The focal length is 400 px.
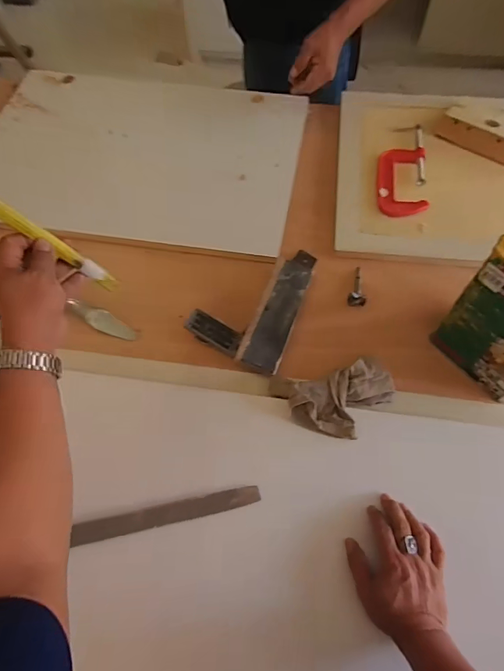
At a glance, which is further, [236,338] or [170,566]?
[236,338]

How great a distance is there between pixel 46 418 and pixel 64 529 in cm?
10.4

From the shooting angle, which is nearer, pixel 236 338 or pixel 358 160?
pixel 236 338

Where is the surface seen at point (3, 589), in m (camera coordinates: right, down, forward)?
(-0.182, 0.188, 0.289)

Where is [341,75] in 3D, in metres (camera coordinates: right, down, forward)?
(0.228, -0.641, 1.043)

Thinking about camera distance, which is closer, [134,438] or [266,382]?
[134,438]

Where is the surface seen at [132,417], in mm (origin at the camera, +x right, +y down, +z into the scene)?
(-153, 110, 522)

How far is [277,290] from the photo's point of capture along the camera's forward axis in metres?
0.699

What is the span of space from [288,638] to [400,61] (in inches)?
108.79

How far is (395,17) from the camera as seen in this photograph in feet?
7.255

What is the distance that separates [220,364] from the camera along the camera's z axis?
782 millimetres

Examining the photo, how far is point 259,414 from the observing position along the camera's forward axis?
0.590 m

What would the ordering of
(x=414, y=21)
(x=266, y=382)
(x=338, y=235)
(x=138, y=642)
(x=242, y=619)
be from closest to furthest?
(x=138, y=642)
(x=242, y=619)
(x=266, y=382)
(x=338, y=235)
(x=414, y=21)

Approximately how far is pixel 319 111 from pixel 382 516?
879 millimetres

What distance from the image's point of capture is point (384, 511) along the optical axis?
523mm

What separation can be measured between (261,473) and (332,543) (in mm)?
136

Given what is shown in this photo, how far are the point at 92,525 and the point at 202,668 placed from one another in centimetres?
22.4

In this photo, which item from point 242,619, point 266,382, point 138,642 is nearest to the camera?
point 138,642

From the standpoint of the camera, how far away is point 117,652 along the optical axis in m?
0.437

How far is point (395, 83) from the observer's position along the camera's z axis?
2.411 meters

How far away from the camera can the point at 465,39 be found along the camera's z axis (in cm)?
213.4

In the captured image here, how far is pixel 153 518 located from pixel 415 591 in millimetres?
333

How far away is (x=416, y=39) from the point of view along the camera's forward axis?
2.241 meters
